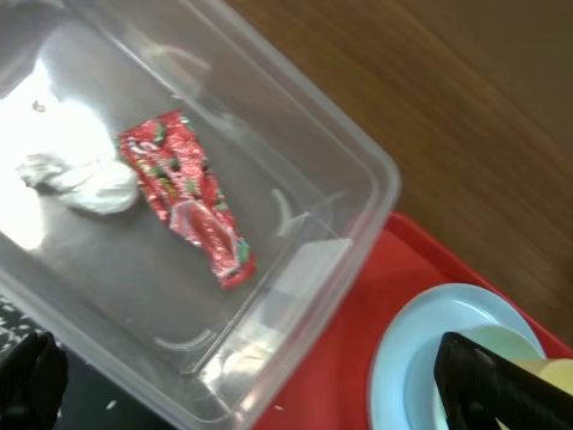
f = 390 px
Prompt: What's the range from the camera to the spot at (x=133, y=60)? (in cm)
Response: 29.6 centimeters

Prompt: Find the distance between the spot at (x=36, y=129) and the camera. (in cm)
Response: 25.9 centimeters

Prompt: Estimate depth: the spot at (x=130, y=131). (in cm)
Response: 27.5 centimeters

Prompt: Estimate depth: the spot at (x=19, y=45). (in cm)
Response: 26.7 centimeters

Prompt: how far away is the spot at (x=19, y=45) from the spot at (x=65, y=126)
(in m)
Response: 0.070 meters

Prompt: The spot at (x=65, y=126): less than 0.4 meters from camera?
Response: yes

